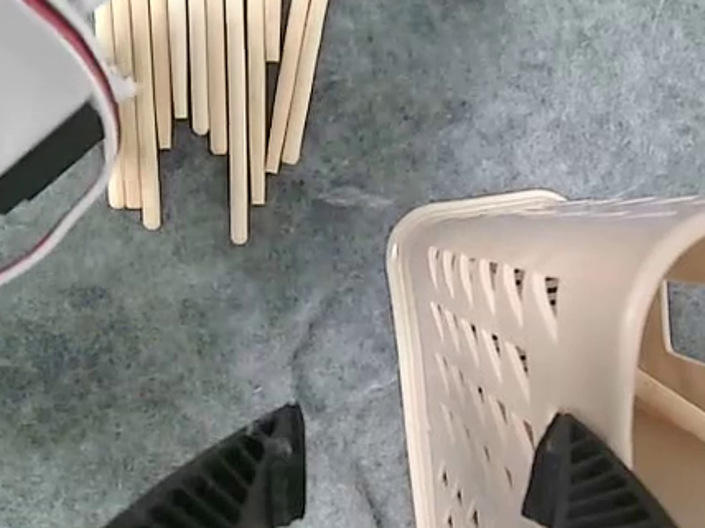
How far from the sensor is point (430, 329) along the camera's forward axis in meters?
0.231

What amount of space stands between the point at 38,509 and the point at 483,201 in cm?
19.0

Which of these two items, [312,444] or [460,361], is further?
[312,444]

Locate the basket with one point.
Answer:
(481, 395)

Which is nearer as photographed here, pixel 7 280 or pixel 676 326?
pixel 7 280

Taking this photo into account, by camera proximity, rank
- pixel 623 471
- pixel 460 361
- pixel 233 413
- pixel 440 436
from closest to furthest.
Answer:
pixel 623 471 < pixel 460 361 < pixel 440 436 < pixel 233 413

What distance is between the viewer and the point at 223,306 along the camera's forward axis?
25.9 cm

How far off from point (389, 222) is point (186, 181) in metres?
0.072

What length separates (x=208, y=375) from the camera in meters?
0.260

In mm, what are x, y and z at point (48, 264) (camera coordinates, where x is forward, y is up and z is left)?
(250, 0, 102)

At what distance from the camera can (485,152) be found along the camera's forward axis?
0.882 ft

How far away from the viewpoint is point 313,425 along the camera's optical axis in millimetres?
268

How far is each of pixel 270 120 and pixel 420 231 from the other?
0.063 metres

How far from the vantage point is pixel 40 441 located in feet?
0.832

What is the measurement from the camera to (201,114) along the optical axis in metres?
0.248

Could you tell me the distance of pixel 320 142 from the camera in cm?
26.0

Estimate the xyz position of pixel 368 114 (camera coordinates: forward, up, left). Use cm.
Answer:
(26.1, 5.2, -0.5)

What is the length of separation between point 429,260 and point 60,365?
13.1cm
